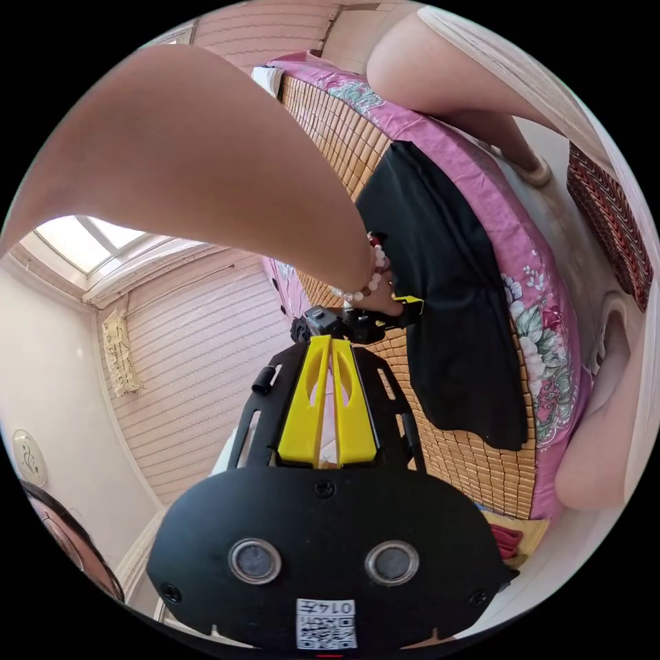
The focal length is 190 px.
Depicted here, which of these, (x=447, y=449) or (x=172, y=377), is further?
(x=172, y=377)

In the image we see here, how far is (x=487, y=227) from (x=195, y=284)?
2.477 metres

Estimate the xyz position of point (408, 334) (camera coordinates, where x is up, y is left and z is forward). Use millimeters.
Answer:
(5, -156, 386)

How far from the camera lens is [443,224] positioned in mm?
219

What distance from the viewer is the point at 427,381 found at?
371 millimetres

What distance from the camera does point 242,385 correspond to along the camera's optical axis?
1.839 metres

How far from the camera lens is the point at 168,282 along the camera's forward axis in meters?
1.739

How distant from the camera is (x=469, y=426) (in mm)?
290

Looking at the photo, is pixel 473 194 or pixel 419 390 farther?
pixel 419 390

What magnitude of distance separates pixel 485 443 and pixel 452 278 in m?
0.327

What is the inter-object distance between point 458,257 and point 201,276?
243.4 cm

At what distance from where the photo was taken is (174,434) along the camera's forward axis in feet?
4.982

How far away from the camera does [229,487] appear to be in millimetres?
42

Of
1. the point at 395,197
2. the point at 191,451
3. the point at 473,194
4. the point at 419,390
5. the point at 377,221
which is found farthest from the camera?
the point at 191,451

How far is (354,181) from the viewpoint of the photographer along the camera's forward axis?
332 mm

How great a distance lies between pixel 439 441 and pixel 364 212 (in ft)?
1.887

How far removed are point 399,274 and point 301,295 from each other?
0.821 metres

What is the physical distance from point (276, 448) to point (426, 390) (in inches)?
15.82

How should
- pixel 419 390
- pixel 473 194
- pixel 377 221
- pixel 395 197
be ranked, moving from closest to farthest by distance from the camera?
pixel 473 194
pixel 395 197
pixel 377 221
pixel 419 390

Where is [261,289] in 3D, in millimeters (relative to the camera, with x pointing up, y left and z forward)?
(527, 802, 2056)

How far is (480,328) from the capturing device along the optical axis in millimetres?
230

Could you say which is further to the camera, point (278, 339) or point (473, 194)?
point (278, 339)

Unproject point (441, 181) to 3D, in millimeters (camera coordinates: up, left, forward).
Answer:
(210, -148, 187)
